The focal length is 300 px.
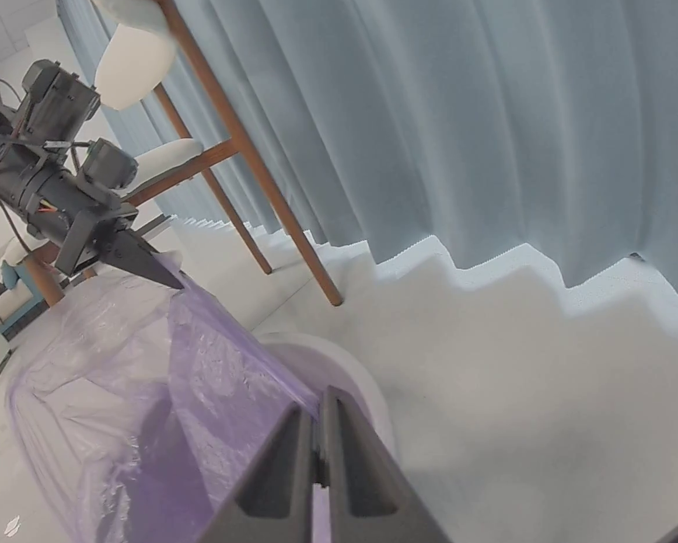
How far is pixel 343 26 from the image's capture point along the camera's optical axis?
0.435 metres

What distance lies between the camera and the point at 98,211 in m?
0.177

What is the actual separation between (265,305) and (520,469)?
0.642 meters

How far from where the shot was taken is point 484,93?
0.378 m

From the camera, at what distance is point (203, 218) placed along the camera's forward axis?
189.0 cm

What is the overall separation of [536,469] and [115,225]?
0.466 m

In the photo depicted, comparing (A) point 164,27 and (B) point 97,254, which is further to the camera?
(A) point 164,27

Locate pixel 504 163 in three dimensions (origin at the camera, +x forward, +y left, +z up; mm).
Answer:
(432, -267, 167)

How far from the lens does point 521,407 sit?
0.322 m

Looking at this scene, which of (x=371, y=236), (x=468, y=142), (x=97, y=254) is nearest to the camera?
(x=97, y=254)

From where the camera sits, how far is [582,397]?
0.954 feet

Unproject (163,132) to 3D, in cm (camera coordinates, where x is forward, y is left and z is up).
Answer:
(145.1, 100.3, 78.4)

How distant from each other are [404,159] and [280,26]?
340mm

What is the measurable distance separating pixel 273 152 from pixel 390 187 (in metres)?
0.315

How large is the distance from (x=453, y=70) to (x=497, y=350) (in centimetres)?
40.2

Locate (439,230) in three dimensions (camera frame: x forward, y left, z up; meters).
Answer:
(0.589, -0.203, 0.081)

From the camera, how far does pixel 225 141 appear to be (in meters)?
0.468

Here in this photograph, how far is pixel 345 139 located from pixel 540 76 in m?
0.344

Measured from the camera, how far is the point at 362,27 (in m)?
0.434

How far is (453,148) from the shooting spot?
419mm

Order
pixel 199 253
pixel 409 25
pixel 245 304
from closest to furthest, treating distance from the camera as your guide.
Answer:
1. pixel 409 25
2. pixel 245 304
3. pixel 199 253

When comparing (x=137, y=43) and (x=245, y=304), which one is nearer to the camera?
(x=137, y=43)
